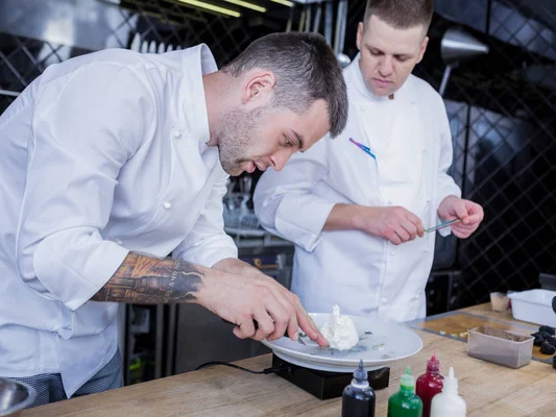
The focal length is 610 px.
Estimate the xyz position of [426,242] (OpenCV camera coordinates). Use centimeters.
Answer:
(52, 12, 214)

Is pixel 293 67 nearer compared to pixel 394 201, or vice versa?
pixel 293 67

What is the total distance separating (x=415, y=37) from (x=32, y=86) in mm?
1177

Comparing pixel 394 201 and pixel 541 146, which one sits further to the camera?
pixel 541 146

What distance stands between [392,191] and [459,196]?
29 cm

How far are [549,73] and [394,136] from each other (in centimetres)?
187

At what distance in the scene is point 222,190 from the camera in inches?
65.7

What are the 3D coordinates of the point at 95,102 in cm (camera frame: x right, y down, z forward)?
(-33, -19, 111)

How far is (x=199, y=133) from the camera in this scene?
4.34 ft

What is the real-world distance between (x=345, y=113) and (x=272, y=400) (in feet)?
2.16

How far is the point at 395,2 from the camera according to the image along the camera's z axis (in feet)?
6.14

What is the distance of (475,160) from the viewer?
12.6 ft

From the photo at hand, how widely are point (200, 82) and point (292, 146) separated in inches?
9.5

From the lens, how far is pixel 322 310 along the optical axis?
6.77ft

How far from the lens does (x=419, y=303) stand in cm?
217

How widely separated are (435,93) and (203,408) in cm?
162

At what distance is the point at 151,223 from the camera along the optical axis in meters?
1.31

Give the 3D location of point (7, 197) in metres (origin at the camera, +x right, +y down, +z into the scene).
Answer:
(-0.55, -0.02, 1.24)

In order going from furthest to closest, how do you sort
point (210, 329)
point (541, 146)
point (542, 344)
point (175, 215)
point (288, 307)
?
1. point (541, 146)
2. point (210, 329)
3. point (542, 344)
4. point (175, 215)
5. point (288, 307)

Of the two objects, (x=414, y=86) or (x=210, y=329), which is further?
(x=210, y=329)

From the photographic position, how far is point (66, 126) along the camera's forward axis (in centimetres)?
108

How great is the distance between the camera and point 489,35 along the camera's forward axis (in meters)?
3.73

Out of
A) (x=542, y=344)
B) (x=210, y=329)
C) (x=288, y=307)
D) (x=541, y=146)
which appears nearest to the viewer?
(x=288, y=307)
